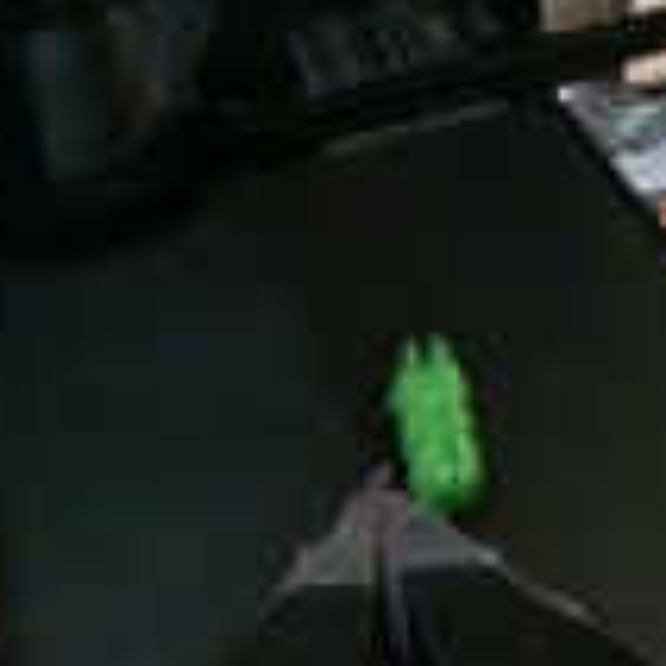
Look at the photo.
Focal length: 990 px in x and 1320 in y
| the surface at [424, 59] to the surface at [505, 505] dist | 0.349 m. |
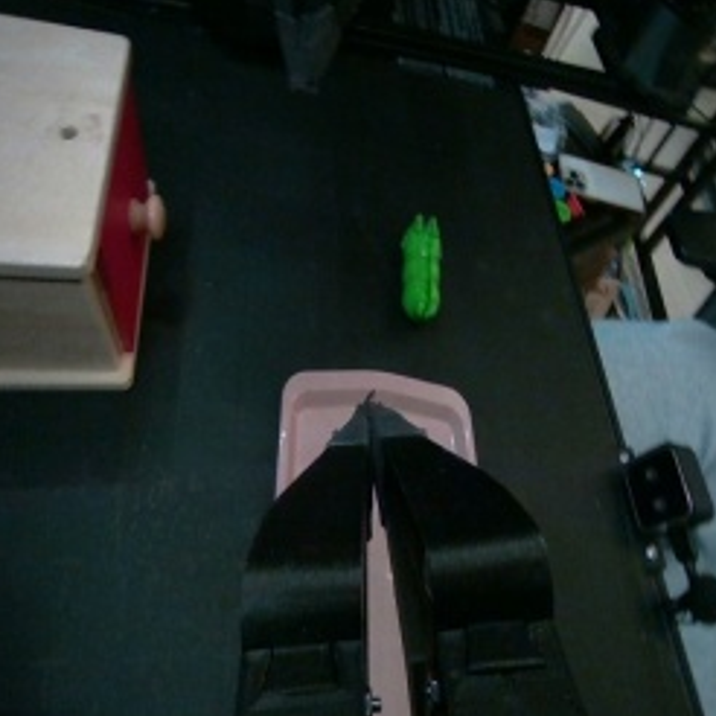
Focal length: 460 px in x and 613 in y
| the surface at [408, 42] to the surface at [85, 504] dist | 0.480 m. |
